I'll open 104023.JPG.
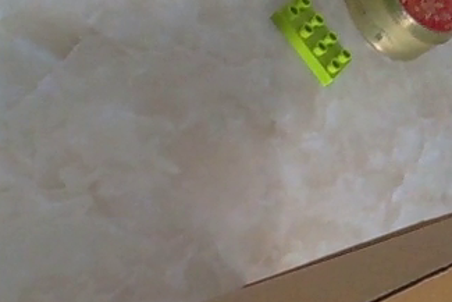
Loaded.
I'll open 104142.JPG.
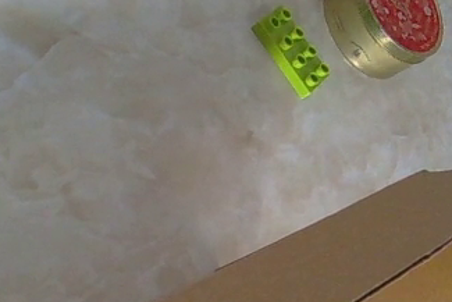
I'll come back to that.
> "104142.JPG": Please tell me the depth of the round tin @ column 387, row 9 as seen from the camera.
About 42 cm
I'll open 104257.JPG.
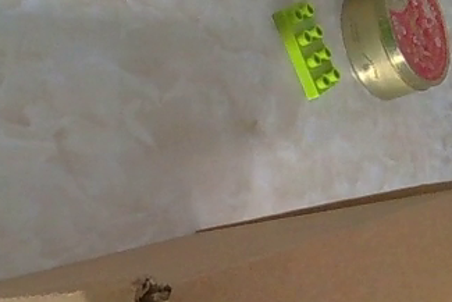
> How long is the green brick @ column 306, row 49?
About 6 cm
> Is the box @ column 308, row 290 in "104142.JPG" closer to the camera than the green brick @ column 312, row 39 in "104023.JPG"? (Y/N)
Y
